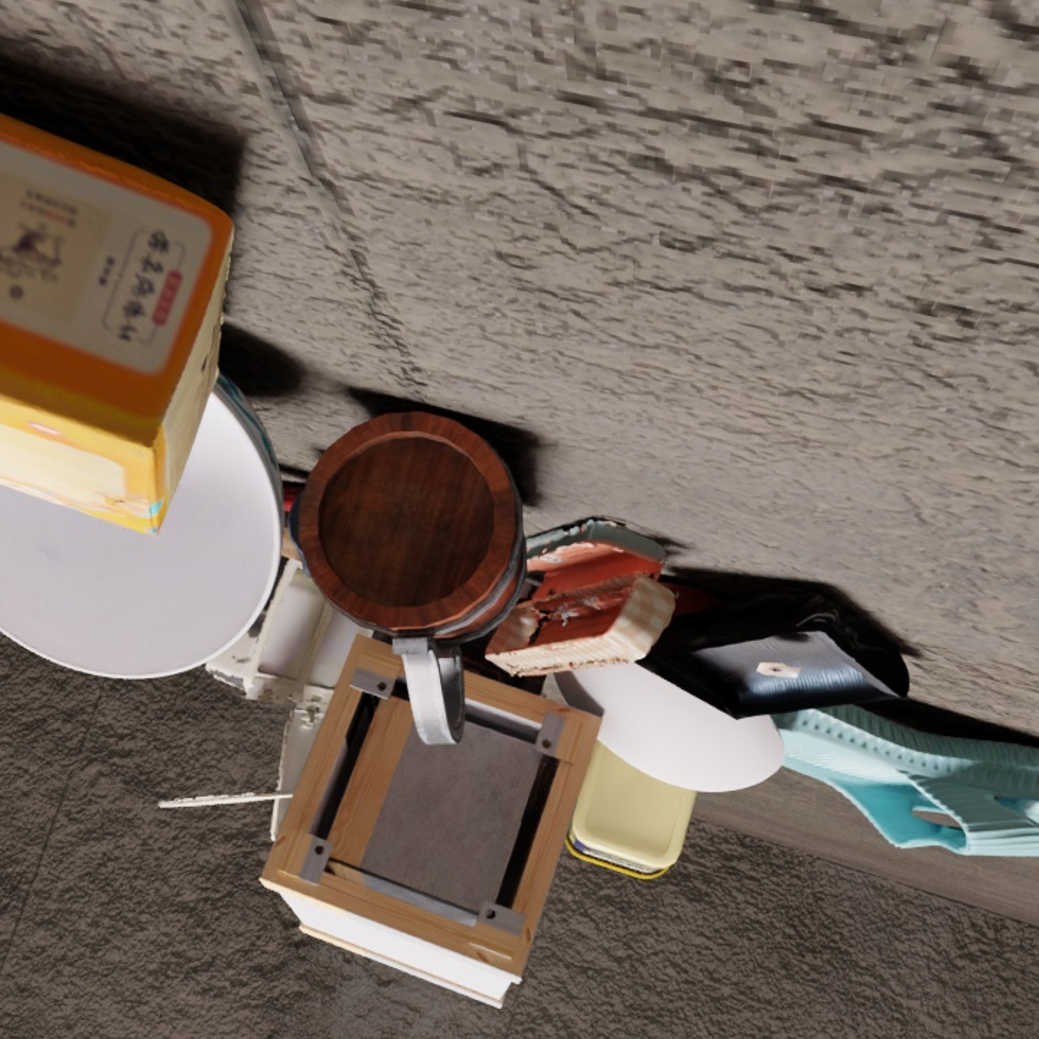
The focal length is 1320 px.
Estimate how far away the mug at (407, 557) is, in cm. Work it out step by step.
Opposite edges: (424, 413), (424, 744)
Physical size: about 13.0 cm
Size in the image = 744 - 413 = 331 px
Depth = focal length * physical size / size in the image = 1320 * 13.0 / 331 = 51.8 cm
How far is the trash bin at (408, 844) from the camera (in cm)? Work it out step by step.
Opposite edges: (483, 675), (377, 962)
Physical size: about 18.7 cm
Size in the image = sqrt((483 - 377)^2 + (962 - 675)^2) = 306 px
Depth = focal length * physical size / size in the image = 1320 * 18.7 / 306 = 80.7 cm
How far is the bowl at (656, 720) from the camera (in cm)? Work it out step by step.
Opposite edges: (555, 676), (778, 769)
Physical size: about 13.4 cm
Size in the image = sqrt((778 - 555)^2 + (769 - 676)^2) = 242 px
Depth = focal length * physical size / size in the image = 1320 * 13.4 / 242 = 73.1 cm
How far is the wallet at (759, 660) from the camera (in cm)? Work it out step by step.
Opposite edges: (640, 663), (908, 673)
Physical size: about 12.2 cm
Size in the image = sqrt((908 - 640)^2 + (673 - 663)^2) = 268 px
Depth = focal length * physical size / size in the image = 1320 * 12.2 / 268 = 60.1 cm
